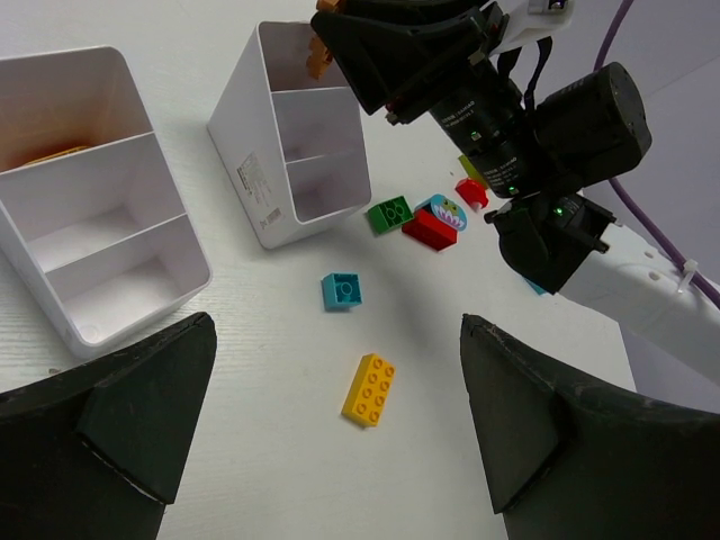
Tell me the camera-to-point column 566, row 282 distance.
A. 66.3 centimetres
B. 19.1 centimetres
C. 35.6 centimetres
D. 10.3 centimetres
C
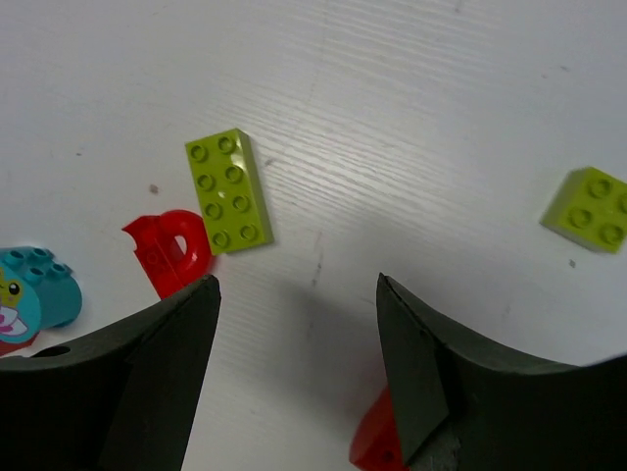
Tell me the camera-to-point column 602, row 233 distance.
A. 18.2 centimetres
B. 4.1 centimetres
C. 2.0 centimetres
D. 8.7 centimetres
A
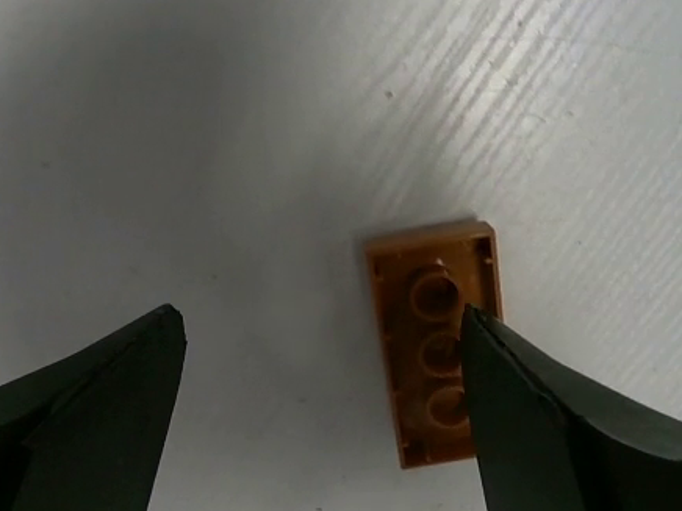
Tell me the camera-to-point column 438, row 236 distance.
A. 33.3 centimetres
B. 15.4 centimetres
B
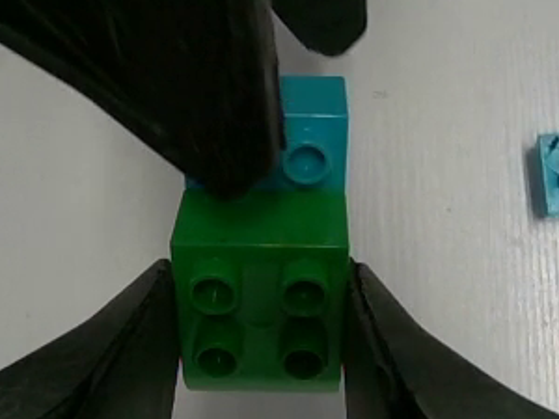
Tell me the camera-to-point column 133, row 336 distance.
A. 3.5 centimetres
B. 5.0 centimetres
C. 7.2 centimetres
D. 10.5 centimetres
D
